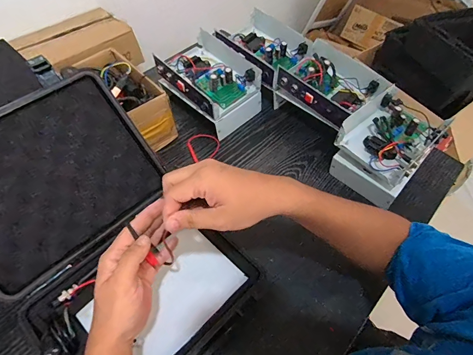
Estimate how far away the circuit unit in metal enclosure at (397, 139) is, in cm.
68.0
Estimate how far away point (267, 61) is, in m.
0.766
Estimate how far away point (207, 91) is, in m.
0.703
